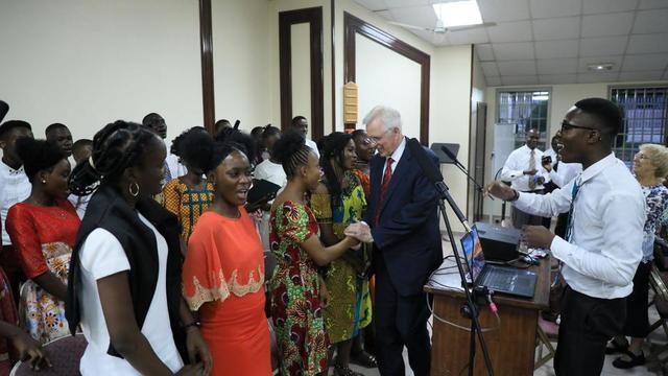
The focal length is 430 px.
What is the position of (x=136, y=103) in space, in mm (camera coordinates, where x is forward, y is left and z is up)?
(3393, 1558, 662)

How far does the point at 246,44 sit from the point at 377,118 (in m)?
2.82

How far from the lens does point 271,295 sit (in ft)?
6.56

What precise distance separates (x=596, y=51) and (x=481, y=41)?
5.98ft

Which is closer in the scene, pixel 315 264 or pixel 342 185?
pixel 315 264

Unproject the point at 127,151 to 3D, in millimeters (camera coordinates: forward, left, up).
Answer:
(1101, 527, 92)

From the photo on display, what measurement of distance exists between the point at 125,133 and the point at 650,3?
6365mm

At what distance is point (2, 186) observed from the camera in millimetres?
2484

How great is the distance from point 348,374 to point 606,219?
1.71 meters

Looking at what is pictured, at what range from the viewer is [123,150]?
1.10 m

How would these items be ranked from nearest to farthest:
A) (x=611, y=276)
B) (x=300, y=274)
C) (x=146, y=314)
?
(x=146, y=314), (x=611, y=276), (x=300, y=274)

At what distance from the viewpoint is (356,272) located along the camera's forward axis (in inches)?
95.7

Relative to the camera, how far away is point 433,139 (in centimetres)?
750

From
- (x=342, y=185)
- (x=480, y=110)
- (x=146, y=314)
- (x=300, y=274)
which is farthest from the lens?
(x=480, y=110)

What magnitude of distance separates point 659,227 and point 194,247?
3.47 m

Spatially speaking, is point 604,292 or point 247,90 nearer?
point 604,292

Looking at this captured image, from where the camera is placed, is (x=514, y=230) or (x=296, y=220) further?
(x=514, y=230)

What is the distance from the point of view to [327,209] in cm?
235

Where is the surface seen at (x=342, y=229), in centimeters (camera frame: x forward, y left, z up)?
(241, -5, -23)

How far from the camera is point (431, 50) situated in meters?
7.16

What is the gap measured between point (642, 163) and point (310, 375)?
2612mm

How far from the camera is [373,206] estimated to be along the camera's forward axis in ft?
7.94

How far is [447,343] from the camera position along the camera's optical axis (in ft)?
6.96
